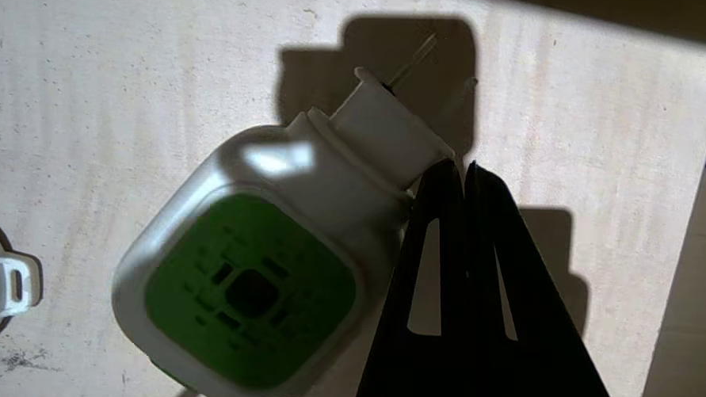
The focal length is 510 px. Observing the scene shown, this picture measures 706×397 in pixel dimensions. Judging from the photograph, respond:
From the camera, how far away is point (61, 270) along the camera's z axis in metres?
0.192

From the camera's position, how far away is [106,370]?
0.652ft

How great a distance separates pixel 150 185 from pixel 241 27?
0.205 ft

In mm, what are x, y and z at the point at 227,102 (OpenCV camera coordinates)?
(-43, -33, 181)

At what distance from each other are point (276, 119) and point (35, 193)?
86 mm

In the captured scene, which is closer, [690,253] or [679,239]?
[679,239]

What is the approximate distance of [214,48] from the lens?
178 millimetres

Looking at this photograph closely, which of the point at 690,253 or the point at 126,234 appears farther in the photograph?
the point at 690,253

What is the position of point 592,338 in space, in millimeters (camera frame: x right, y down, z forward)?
(95, 56, 194)

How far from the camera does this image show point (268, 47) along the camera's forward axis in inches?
7.01

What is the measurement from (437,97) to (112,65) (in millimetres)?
109

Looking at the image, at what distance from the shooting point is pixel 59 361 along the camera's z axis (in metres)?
0.199

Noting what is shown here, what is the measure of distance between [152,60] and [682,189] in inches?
7.77

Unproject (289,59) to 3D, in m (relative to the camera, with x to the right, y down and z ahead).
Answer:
(-0.021, -0.048, 0.179)

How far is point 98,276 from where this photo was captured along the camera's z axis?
7.58 inches

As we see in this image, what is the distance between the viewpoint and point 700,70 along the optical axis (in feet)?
0.578

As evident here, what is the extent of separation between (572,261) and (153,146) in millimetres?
158

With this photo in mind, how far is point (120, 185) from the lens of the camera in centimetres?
18.7

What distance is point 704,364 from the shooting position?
3.194 feet

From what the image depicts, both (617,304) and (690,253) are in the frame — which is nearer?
(617,304)

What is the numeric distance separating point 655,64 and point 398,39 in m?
0.095
